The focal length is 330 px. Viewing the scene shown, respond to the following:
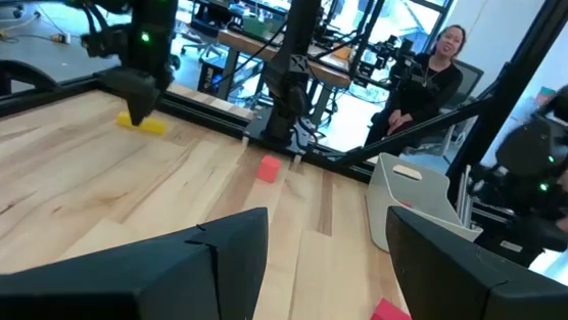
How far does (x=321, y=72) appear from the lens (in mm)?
1925

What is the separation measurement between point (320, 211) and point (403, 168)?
8.08 inches

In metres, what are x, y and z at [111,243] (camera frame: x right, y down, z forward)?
(-0.176, 0.086, 0.343)

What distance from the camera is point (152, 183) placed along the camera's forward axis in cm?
45.5

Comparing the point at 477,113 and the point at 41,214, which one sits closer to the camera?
the point at 41,214

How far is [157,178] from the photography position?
46.9cm

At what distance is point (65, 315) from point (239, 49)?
201.2cm

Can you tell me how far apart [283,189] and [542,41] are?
50.2cm

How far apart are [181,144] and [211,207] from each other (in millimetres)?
172

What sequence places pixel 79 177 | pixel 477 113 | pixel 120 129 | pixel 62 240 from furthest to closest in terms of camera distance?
pixel 477 113 → pixel 120 129 → pixel 79 177 → pixel 62 240

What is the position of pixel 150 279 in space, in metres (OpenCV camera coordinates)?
(-0.017, 0.016, 0.043)

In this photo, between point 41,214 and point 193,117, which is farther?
point 193,117

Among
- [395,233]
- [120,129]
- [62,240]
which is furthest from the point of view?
[120,129]

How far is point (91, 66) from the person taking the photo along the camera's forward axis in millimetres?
2965

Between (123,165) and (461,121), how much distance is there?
580 millimetres

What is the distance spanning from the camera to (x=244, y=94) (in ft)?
9.551

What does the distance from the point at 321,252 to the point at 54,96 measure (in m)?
0.503

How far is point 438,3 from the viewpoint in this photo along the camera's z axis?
3.888 m

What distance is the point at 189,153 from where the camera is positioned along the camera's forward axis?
0.558 meters

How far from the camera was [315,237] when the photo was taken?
1.506 ft

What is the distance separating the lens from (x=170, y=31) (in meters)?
0.468

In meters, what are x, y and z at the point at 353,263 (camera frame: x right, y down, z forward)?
(0.093, 0.138, 0.435)
